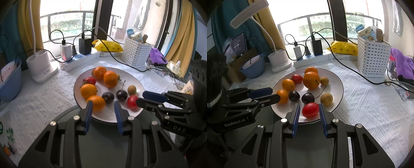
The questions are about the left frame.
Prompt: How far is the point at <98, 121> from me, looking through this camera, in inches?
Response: 4.9 in

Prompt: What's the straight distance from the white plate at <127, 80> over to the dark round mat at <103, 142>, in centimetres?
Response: 18.3 cm

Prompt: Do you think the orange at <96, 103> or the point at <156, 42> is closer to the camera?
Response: the orange at <96, 103>

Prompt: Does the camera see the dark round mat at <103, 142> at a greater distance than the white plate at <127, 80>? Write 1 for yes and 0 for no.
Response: 0

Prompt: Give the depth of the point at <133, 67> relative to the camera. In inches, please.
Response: 12.5 in

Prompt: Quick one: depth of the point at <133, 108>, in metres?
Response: 0.154 m

